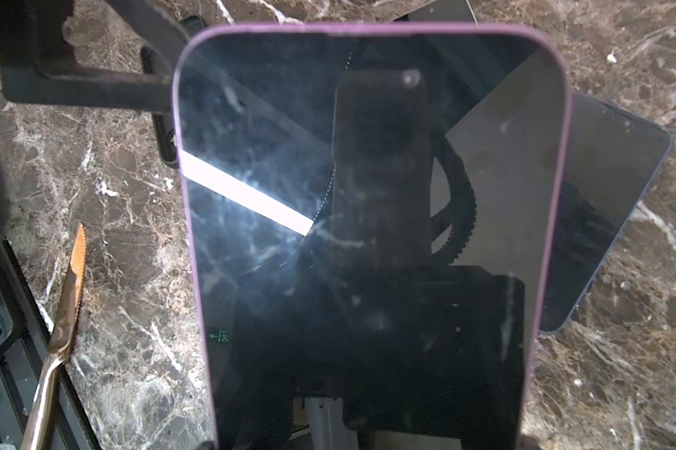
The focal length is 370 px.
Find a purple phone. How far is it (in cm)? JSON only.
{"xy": [372, 146], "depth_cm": 6.9}
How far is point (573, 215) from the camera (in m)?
0.24
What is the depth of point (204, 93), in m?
0.07
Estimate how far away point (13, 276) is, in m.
0.35
